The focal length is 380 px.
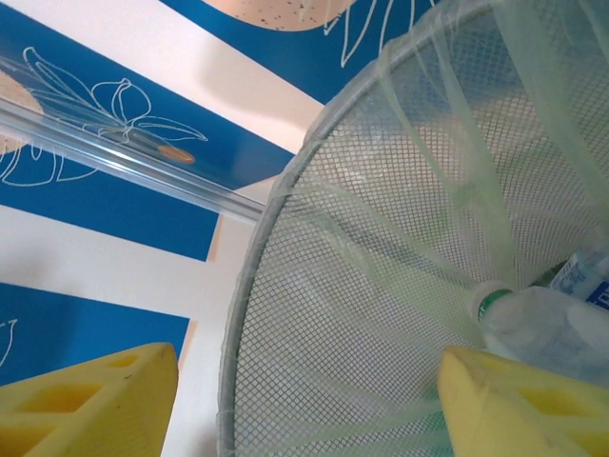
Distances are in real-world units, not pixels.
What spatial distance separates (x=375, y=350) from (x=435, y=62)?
0.613ft

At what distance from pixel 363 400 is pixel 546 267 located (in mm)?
196

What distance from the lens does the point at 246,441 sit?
190mm

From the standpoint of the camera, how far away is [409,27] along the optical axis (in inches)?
10.11

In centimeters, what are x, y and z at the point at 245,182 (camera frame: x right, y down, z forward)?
(-10.1, -8.1, 65.8)

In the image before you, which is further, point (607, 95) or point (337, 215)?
point (337, 215)

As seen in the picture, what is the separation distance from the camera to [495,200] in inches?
9.82

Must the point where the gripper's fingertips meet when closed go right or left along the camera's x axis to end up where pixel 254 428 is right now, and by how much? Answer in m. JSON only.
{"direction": "left", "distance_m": 0.027}

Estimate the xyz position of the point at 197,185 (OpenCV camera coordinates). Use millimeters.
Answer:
(-194, -80, 689)

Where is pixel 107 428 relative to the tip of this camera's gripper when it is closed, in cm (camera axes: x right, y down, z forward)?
(-3.5, 0.0, -3.1)

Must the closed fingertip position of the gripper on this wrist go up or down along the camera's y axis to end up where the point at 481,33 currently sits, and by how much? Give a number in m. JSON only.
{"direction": "up", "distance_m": 0.111}

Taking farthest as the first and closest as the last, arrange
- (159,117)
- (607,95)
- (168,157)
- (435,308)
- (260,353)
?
(168,157), (159,117), (435,308), (260,353), (607,95)

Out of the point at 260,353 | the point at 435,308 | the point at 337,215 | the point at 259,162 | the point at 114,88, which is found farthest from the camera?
the point at 259,162

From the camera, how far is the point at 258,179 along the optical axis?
24.67 inches

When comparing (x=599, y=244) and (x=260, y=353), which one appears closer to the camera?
(x=260, y=353)

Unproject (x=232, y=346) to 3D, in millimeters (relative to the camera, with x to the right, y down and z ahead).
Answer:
(-40, 68, 215)

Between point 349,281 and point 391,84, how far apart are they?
0.13 metres

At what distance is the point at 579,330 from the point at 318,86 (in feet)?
0.90

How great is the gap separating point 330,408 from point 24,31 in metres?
0.44

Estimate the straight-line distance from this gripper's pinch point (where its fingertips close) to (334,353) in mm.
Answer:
155

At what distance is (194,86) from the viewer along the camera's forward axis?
39.1 cm

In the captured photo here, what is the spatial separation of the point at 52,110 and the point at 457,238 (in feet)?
1.85

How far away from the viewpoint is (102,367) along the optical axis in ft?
0.25

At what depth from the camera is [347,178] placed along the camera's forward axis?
224 millimetres

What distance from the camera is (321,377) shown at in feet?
0.76

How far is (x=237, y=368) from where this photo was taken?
0.21m

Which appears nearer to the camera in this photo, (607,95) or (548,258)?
(607,95)
